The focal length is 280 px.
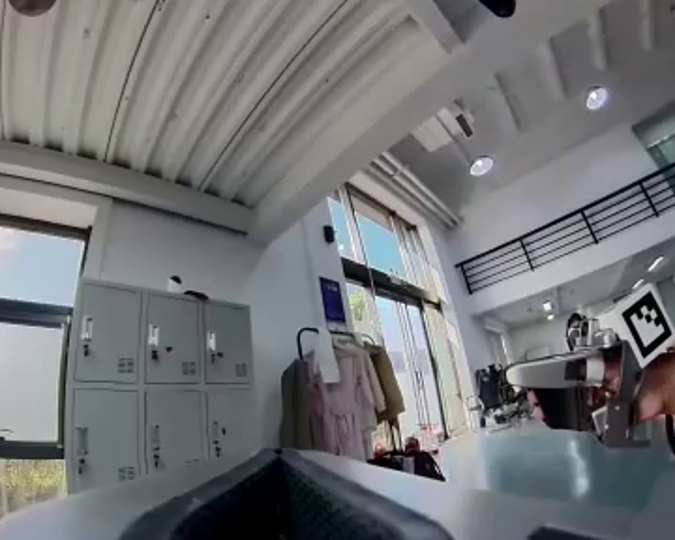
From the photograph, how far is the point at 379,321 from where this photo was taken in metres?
3.751

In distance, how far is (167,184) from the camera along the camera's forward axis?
1.821 meters

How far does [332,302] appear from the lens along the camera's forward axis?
2757mm

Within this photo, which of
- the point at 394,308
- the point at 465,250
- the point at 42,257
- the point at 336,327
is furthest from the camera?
the point at 465,250

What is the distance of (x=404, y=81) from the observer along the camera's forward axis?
1.577m

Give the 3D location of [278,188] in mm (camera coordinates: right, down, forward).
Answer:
(-438, -641, 2161)

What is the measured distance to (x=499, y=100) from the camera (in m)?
4.822

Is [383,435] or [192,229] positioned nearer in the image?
[192,229]

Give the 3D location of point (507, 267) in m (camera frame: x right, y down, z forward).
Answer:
(3.579, -0.144, 5.836)

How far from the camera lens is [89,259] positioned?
1296 mm

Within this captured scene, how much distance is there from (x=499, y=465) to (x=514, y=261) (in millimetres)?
3996

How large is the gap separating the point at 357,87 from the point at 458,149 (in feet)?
15.869

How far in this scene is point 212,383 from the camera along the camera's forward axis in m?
1.174

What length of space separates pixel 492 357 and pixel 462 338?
1.829 m

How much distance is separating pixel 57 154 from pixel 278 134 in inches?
58.59

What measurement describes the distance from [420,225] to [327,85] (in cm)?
481.8

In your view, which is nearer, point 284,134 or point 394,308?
point 284,134

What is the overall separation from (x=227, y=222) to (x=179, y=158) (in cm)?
61.2

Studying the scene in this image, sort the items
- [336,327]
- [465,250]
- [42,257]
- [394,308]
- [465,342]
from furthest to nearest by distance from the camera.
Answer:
1. [465,250]
2. [465,342]
3. [394,308]
4. [336,327]
5. [42,257]

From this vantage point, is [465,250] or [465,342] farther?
[465,250]

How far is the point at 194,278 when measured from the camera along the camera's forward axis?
179.4 centimetres

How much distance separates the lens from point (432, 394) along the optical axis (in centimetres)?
406.4

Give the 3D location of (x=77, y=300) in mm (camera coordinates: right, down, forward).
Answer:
(-1049, 88, 852)
